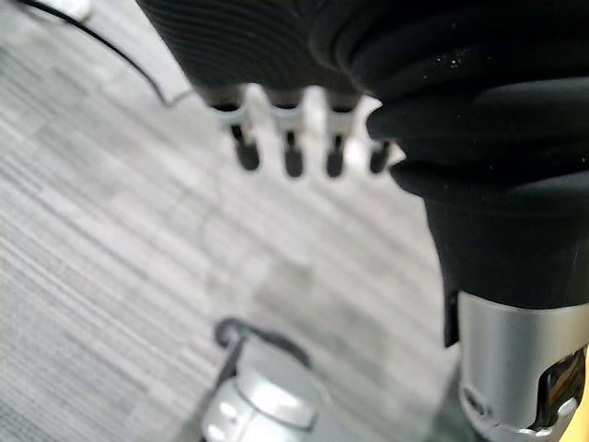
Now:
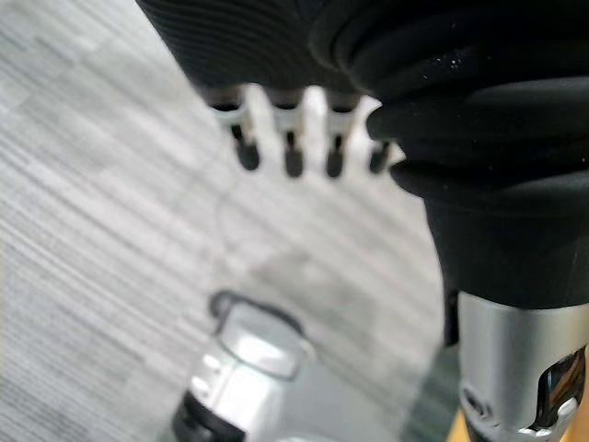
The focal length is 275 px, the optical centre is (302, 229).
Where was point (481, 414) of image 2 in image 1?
on the gripper
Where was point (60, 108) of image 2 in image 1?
[74, 136]
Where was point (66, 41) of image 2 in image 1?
[82, 71]
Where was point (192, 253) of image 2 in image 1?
[199, 279]
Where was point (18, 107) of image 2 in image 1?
[34, 135]
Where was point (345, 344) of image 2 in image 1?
[353, 375]
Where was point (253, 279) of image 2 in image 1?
[259, 305]
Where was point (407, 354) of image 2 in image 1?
[418, 385]
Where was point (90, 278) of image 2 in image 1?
[97, 305]
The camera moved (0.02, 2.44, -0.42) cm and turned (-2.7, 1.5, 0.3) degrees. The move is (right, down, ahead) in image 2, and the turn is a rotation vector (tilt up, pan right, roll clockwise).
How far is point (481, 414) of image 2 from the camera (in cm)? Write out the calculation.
Same point in image 1: it moves with the camera, so can't triangulate
Depth by eye ~ 8.5 cm
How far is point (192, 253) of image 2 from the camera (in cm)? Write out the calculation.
Same point in image 1: (199, 279)
Lens distortion: small
Without the rotation = (199, 279) rotated by (2.7, -1.5, -0.3) degrees = (192, 267)
Parallax in y = 267 - 253 = 14 px
Pixels from centre = 267 - 229 = 38 px
Depth = (focal length * move down - pixels from centre * move ahead) / parallax = (275 * 2.44 - 38 * (-0.42)) / 14 = (671 - (-15.96)) / 14 = 686.96 / 14 = 49.1 cm
